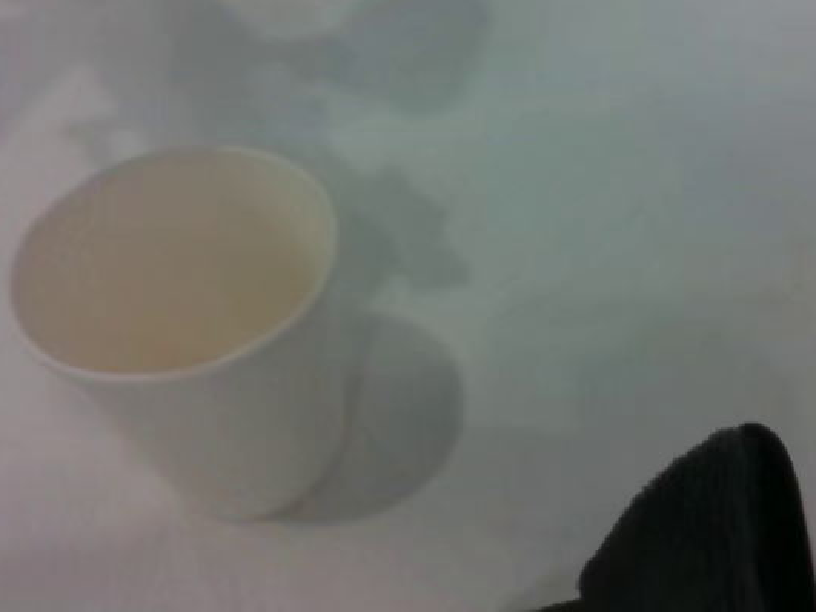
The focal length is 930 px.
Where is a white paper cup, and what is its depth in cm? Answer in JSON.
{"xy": [232, 380], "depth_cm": 19.9}
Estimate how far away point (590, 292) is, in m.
0.306
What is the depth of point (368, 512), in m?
0.258
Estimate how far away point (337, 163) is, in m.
0.353
